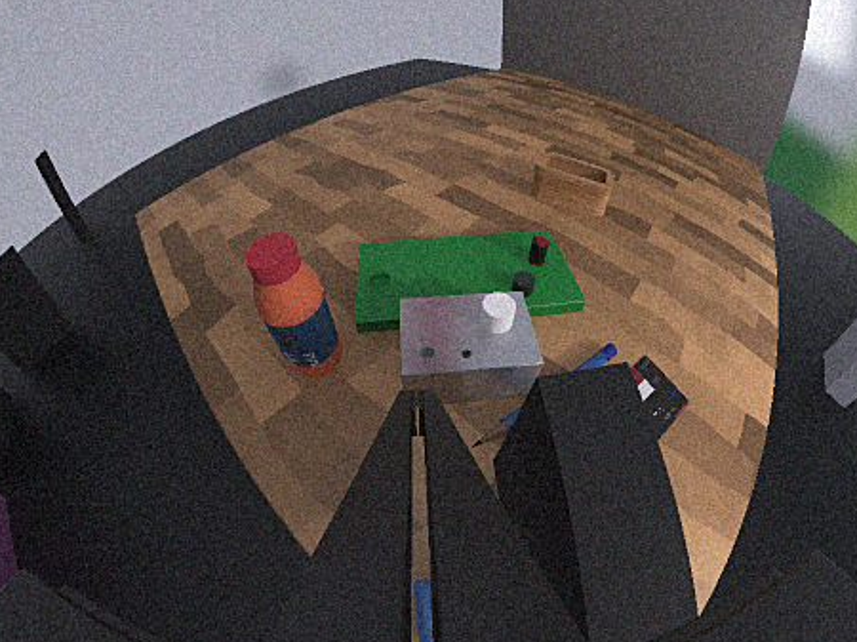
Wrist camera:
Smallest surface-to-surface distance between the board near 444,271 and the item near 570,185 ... 7.3 centimetres
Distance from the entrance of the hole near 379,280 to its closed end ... 0.5 centimetres
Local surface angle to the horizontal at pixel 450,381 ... 89°
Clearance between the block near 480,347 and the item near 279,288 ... 4.5 centimetres
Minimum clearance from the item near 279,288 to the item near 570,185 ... 27.3 centimetres
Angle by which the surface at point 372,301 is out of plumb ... 90°
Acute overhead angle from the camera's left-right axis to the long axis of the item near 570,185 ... 29°
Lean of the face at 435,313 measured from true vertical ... 90°
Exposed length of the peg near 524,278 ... 1.1 centimetres
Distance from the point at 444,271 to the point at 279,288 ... 14.4 centimetres
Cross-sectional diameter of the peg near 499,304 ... 2.0 centimetres
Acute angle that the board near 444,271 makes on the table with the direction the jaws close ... 3°
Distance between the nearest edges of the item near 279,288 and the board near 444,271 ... 1.5 centimetres
